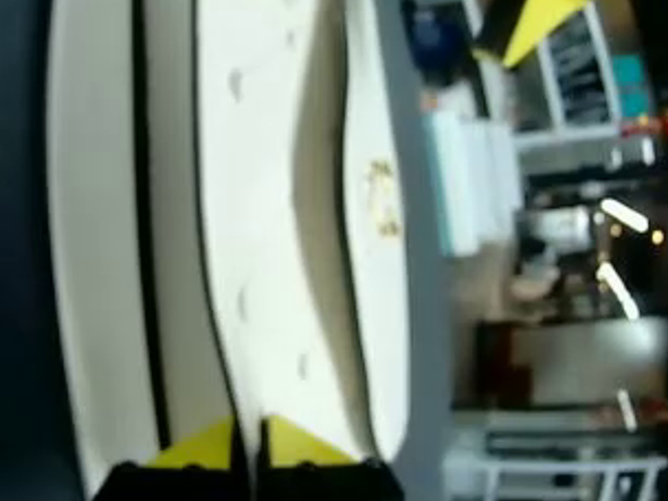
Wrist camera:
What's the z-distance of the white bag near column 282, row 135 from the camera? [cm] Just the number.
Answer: 11
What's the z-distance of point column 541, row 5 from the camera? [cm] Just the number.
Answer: 13
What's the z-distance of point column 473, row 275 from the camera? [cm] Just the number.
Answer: 434
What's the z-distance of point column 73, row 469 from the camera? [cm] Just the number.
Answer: 10
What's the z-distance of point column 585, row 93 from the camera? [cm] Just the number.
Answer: 229
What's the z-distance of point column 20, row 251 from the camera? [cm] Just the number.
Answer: 10
